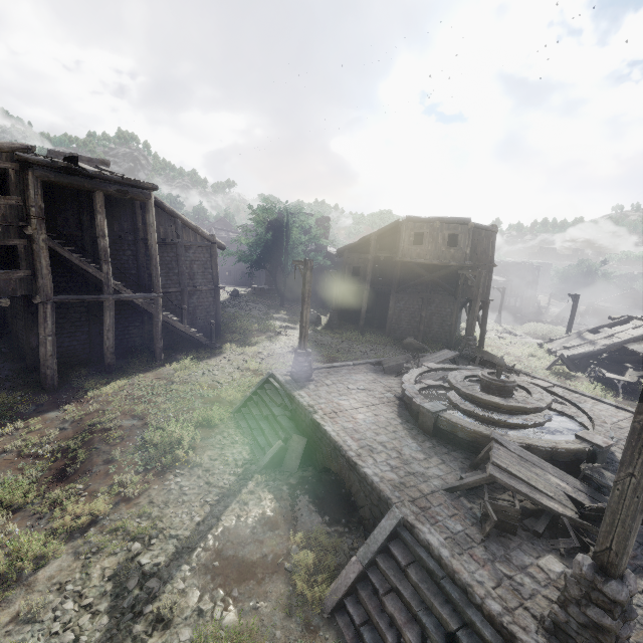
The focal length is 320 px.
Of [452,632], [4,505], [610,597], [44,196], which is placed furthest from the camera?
[44,196]

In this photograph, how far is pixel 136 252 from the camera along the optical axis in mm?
18062

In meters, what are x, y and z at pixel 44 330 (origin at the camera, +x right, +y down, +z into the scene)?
(-11.70, 0.36, 13.59)

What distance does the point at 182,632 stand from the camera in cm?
557

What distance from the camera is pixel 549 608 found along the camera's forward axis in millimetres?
4965

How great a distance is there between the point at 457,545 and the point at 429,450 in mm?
2988

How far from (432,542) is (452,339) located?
21.9m

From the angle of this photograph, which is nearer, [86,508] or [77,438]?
[86,508]

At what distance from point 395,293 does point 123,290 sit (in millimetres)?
18952

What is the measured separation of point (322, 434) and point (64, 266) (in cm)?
1519

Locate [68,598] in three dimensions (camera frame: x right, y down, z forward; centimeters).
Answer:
(-469, 514, 597)

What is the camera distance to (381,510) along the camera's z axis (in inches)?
279

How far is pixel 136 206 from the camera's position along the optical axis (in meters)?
17.6

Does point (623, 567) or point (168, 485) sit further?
point (168, 485)

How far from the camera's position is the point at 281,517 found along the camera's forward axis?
26.7 feet

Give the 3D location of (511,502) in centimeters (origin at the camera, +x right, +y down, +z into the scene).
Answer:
(380, 362, 642)

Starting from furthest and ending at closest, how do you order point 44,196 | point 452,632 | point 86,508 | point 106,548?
1. point 44,196
2. point 86,508
3. point 106,548
4. point 452,632

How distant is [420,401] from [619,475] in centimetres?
615

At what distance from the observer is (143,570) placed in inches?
257

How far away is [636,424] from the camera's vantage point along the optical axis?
12.9 ft

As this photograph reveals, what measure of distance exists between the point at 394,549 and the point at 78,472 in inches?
370

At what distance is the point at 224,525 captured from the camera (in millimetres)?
7773

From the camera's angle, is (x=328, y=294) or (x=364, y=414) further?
(x=328, y=294)
